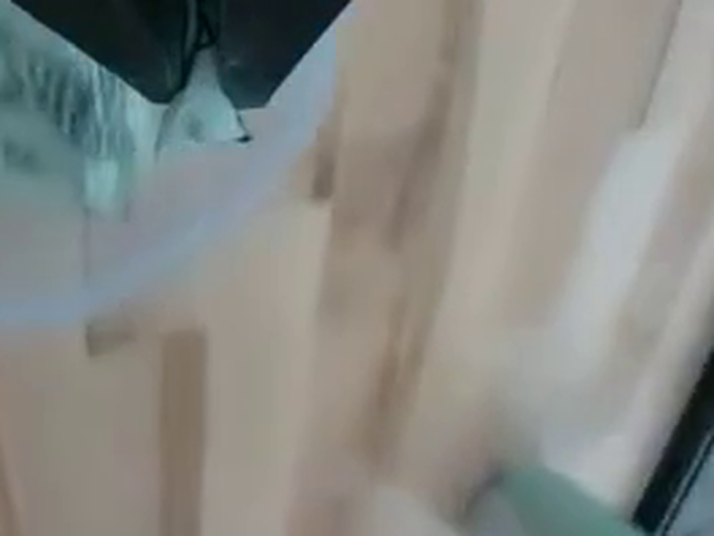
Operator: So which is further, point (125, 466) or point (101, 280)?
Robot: point (125, 466)
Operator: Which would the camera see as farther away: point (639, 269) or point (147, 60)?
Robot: point (639, 269)
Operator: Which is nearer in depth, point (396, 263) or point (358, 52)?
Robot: point (358, 52)
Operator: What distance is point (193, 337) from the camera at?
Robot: 31 cm
